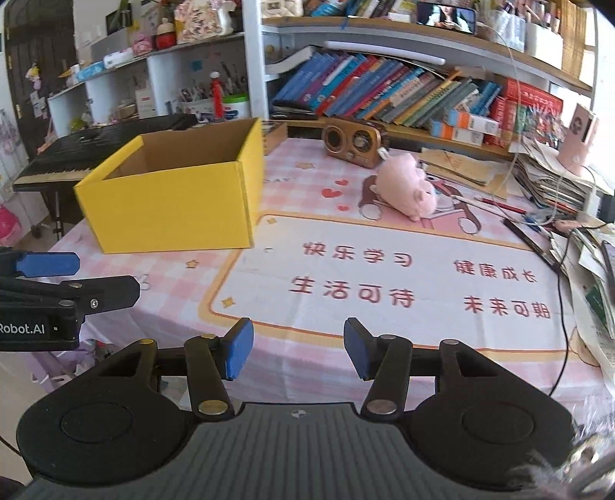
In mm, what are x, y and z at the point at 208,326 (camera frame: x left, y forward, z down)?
(88, 275, 72)

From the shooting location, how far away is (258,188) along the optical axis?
43.0 centimetres

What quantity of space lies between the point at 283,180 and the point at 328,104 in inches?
14.32

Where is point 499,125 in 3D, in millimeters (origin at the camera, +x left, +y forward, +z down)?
(-582, 606, -371)

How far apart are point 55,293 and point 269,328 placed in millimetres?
207

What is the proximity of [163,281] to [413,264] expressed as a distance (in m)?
0.308

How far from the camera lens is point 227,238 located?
35.6cm

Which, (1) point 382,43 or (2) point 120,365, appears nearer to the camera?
(2) point 120,365

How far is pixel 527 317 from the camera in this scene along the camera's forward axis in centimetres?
25.6

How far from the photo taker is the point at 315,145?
2.170ft

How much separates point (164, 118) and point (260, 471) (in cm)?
97.7

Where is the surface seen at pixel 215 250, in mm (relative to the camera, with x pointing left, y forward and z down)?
(105, 367, -6)

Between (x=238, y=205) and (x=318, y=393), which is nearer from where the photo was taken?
(x=318, y=393)

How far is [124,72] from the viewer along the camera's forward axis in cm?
95.2

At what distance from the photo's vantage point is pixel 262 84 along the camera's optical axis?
0.648 meters

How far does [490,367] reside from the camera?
0.065 m

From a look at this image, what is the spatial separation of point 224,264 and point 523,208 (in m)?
0.565

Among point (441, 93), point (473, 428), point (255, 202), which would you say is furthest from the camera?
point (441, 93)

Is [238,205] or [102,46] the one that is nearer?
[238,205]

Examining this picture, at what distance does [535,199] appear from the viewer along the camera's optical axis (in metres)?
0.462

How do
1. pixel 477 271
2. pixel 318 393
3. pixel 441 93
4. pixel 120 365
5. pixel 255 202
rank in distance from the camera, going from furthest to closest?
pixel 441 93, pixel 255 202, pixel 477 271, pixel 318 393, pixel 120 365

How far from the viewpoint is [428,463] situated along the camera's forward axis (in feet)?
0.124

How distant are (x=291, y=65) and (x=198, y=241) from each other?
0.564 metres
